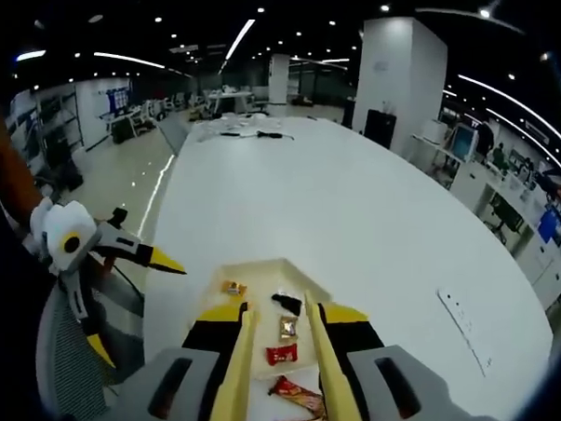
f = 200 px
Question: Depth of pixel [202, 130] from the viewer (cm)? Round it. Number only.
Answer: 113

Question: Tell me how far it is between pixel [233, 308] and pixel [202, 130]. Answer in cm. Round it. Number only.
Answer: 128

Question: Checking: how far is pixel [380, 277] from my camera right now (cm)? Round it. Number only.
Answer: 35

